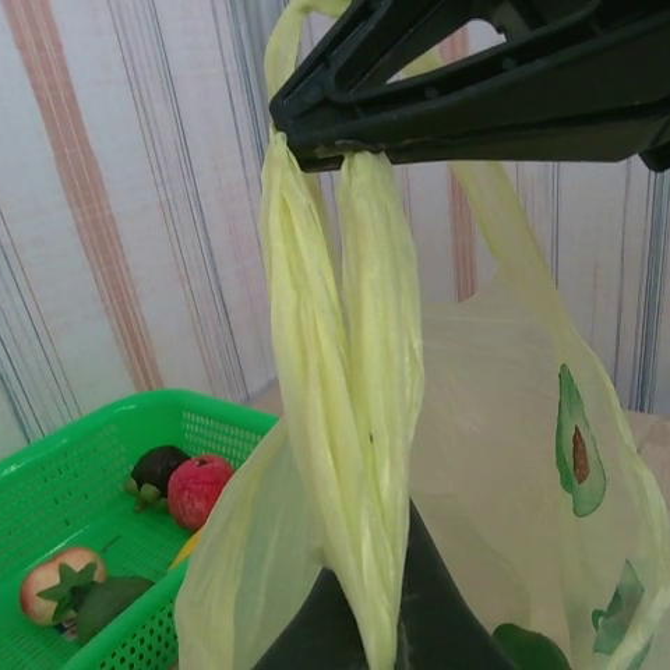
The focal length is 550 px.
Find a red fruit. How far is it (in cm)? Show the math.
Location: (198, 482)
Edge pixels: (176, 521), (212, 455)
Size in the image = sqrt((212 - 176)**2 + (521 - 455)**2) = 75 px
Actual size ~ 6.6 cm
Distance from the camera = focal length * actual size / size in the image = 550 * 6.6 / 75 = 48.4 cm
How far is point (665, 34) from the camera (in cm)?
9.3
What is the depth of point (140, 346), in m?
0.628
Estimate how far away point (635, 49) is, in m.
0.095
